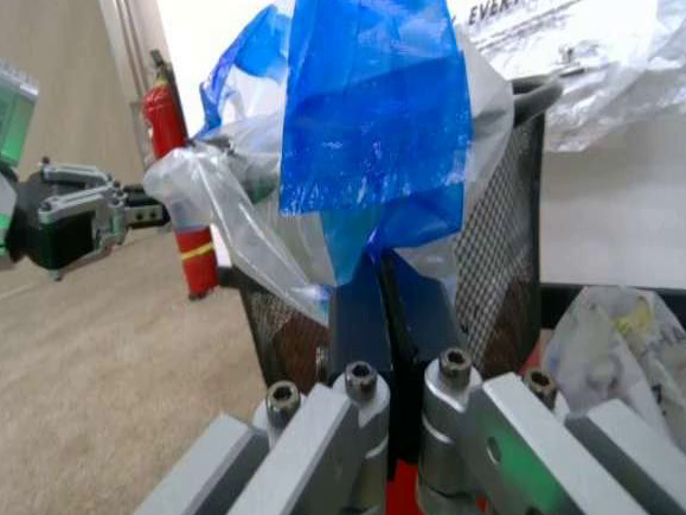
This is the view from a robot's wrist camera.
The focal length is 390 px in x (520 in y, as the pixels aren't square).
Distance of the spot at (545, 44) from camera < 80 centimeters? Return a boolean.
true
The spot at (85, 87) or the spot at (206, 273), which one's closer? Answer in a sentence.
Of the spot at (85, 87) and the spot at (206, 273), the one nearer the lens is the spot at (206, 273).
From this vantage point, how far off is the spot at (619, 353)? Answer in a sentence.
The distance between the lens and the spot at (619, 353) is 32.8 centimeters.
